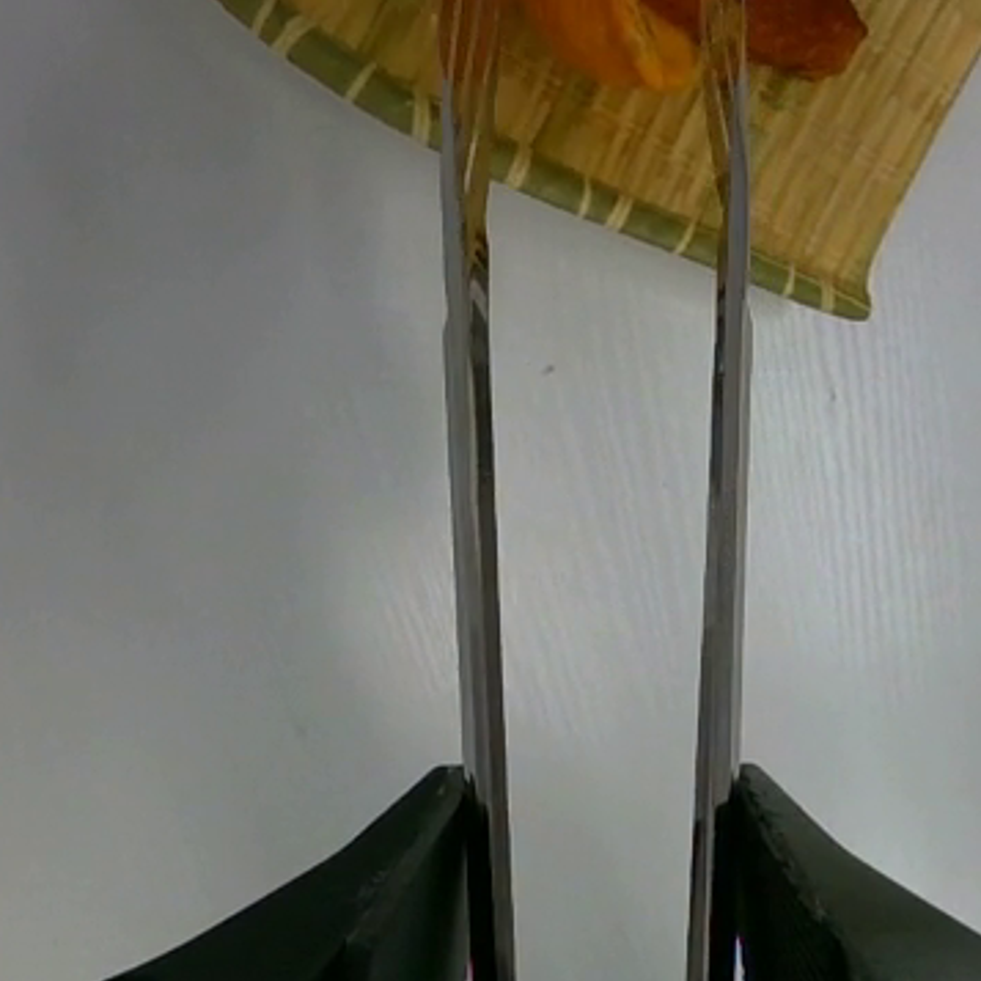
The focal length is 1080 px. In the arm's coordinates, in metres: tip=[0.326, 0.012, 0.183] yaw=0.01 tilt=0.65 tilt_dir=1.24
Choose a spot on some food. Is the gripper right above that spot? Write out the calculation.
Food: at (803, 34)
Spot straight below the gripper: (463, 574)
Gap right in the image ≈ 0.084 m
Gap up in the image ≈ 0.133 m
Image right, in the arm's axes = (cos(yaw), sin(yaw)) = (cos(0.01), sin(0.01)) = (1.000, 0.010)
Image up, in the arm's axes = (-sin(yaw), cos(yaw)) = (-0.010, 1.000)
Move = gap right * image right + gap up * image up = 0.084 * (1.000, 0.010) + 0.133 * (-0.010, 1.000) = (0.083, 0.134) m
New position = tip + move = (0.326, 0.012) + (0.083, 0.134) = (0.409, 0.146) m
Distance to move = sqrt(0.083^2 + 0.134^2) = 0.158 m
Lined up (within 0.02 m)? 0.158 >= 0.02, so no
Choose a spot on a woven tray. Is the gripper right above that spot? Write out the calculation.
Woven tray: at (608, 155)
Spot straight below the gripper: (463, 574)
Gap right in the image ≈ 0.037 m
Gap up in the image ≈ 0.107 m
Image right, in the arm's axes = (cos(yaw), sin(yaw)) = (cos(0.01), sin(0.01)) = (1.000, 0.010)
Image up, in the arm's axes = (-sin(yaw), cos(yaw)) = (-0.010, 1.000)
Move = gap right * image right + gap up * image up = 0.037 * (1.000, 0.010) + 0.107 * (-0.010, 1.000) = (0.036, 0.107) m
New position = tip + move = (0.326, 0.012) + (0.036, 0.107) = (0.362, 0.119) m
Distance to move = sqrt(0.036^2 + 0.107^2) = 0.113 m
Lined up (within 0.02 m)? 0.113 >= 0.02, so no
